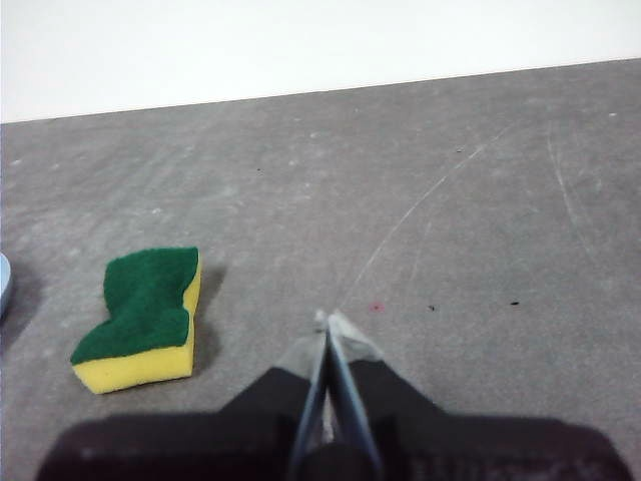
Distance of the surface at x=122, y=290 relative to the surface at x=564, y=126?
Options: 2178 mm | 486 mm | 1321 mm | 801 mm

486 mm

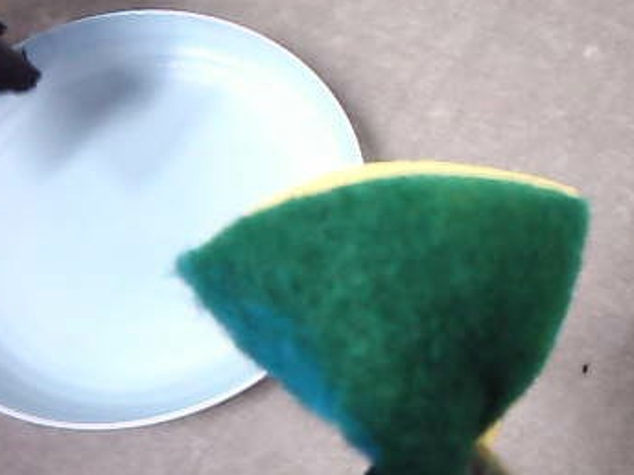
Distance of the surface at x=542, y=192 relative to the surface at x=430, y=240 in millimetres?

20 mm.

